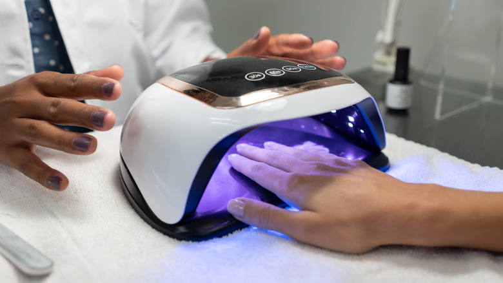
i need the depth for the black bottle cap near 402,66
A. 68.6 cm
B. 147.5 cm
A.

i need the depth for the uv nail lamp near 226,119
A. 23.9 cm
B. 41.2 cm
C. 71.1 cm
B.

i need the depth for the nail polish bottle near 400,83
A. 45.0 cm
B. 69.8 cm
B.

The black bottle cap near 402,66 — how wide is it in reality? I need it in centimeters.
1.7 cm

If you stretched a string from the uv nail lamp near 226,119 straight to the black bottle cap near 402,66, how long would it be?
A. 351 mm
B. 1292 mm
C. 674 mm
A.

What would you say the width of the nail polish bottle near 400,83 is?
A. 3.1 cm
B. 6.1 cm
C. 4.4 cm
A.

